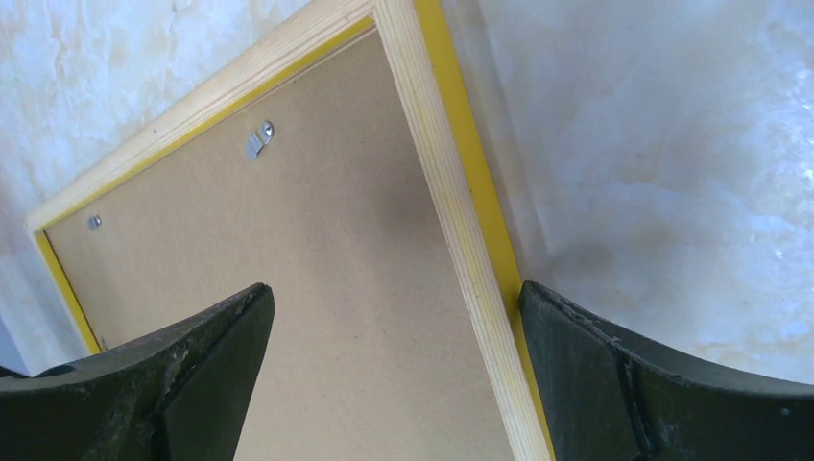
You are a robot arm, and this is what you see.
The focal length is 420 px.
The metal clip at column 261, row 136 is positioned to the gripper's left.
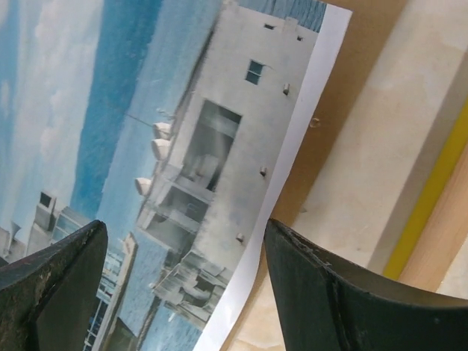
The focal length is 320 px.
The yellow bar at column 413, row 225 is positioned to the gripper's right.
